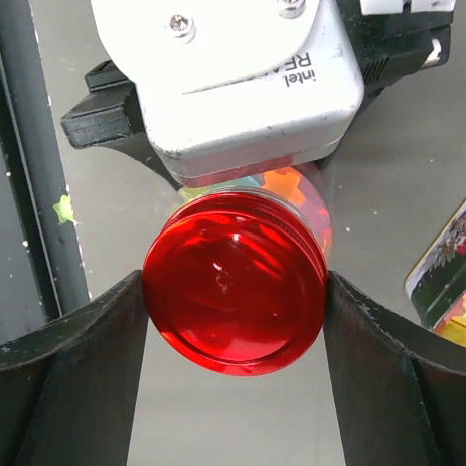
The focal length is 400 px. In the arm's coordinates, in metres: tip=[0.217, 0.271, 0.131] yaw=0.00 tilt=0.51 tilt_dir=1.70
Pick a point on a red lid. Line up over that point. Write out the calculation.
Red lid: at (233, 290)
Spot straight below the gripper: (237, 281)
Offset right in the image ≈ 0.000 m
Offset up in the image ≈ 0.005 m (measured in the arm's xy plane; from this camera angle, the point appears below the landing spot)
Image right, in the arm's axes = (cos(yaw), sin(yaw)) = (cos(0.00), sin(0.00)) = (1.000, 0.000)
Image up, in the arm's axes = (-sin(yaw), cos(yaw)) = (0.000, 1.000)
Move = offset right · image right + offset up · image up = 0.000 · (1.000, 0.000) + 0.005 · (0.000, 1.000) = (0.000, 0.005) m
Goal = tip + move = (0.217, 0.271) + (0.000, 0.005) = (0.217, 0.276) m
Distance to move = √(0.000² + 0.005²) = 0.005 m
Lined up already (within 0.02 m)? 0.005 < 0.02, so yes
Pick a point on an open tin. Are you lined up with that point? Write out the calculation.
Open tin: at (459, 245)
Spot straight below the gripper: (237, 281)
Offset right in the image ≈ 0.124 m
Offset up in the image ≈ -0.019 m (measured in the arm's xy plane; from this camera angle, the point appears above the landing spot)
Image right, in the arm's axes = (cos(yaw), sin(yaw)) = (cos(0.00), sin(0.00)) = (1.000, 0.000)
Image up, in the arm's axes = (-sin(yaw), cos(yaw)) = (0.000, 1.000)
Move = offset right · image right + offset up · image up = 0.124 · (1.000, 0.000) + (-0.019) · (0.000, 1.000) = (0.124, -0.019) m
Goal = tip + move = (0.217, 0.271) + (0.124, -0.019) = (0.341, 0.252) m
Distance to move = √(0.124² + (-0.019)²) = 0.125 m
Lined up (within 0.02 m)? 0.125 ≥ 0.02, so no
